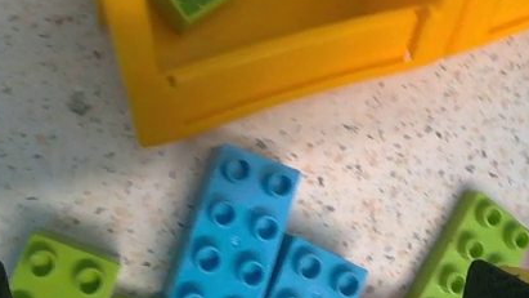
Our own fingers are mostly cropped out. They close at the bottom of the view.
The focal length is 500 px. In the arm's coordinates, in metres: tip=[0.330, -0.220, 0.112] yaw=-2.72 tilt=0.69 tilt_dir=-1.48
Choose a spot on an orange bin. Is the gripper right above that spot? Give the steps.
Orange bin: pixel (128, 56)
Spot straight below the gripper: (173, 243)
Gap right in the picture ≈ -0.020 m
Gap up in the picture ≈ 0.055 m
Picture right, in the arm's axes = (cos(yaw), sin(yaw)) = (cos(-2.72), sin(-2.72)) = (-0.912, -0.409)
Picture up, in the arm's axes = (-sin(yaw), cos(yaw)) = (0.409, -0.912)
Move = gap right × picture right + gap up × picture up = -0.020 × (-0.912, -0.409) + 0.055 × (0.409, -0.912) = (0.041, -0.042) m
New position = tip + move = (0.330, -0.220) + (0.041, -0.042) = (0.371, -0.262) m
Distance to move = √(0.041² + (-0.042)²) = 0.059 m
Lined up (within 0.02 m)? 0.059 ≥ 0.02, so no
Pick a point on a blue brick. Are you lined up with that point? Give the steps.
Blue brick: pixel (233, 243)
Spot straight below the gripper: (173, 243)
Gap right in the picture ≈ 0.019 m
Gap up in the picture ≈ 0.001 m
Picture right, in the arm's axes = (cos(yaw), sin(yaw)) = (cos(-2.72), sin(-2.72)) = (-0.912, -0.409)
Picture up, in the arm's axes = (-sin(yaw), cos(yaw)) = (0.409, -0.912)
Move = gap right × picture right + gap up × picture up = 0.019 × (-0.912, -0.409) + 0.001 × (0.409, -0.912) = (-0.017, -0.009) m
New position = tip + move = (0.330, -0.220) + (-0.017, -0.009) = (0.313, -0.229) m
Distance to move = √((-0.017)² + (-0.009)²) = 0.019 m
Lined up (within 0.02 m)? 0.019 < 0.02, so yes
